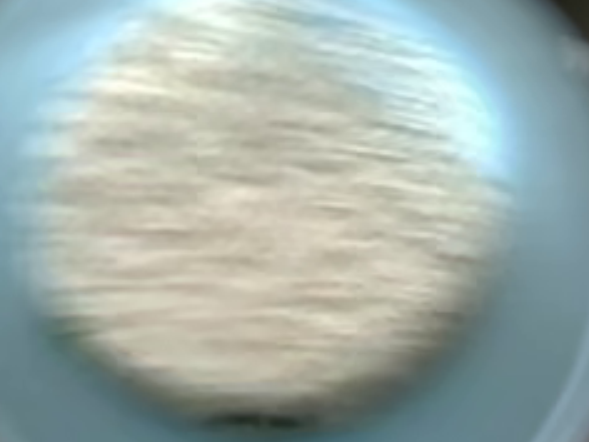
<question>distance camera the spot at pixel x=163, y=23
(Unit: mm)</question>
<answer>roughly 155 mm</answer>
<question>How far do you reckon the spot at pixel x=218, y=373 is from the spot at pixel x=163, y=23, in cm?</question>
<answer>roughly 7.5 cm</answer>
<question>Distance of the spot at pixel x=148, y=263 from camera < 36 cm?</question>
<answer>yes</answer>
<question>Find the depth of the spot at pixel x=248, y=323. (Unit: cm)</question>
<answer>roughly 17.5 cm</answer>
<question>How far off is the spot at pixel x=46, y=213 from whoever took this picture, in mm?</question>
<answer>roughly 165 mm</answer>
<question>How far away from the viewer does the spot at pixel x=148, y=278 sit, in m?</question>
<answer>roughly 0.171 m</answer>
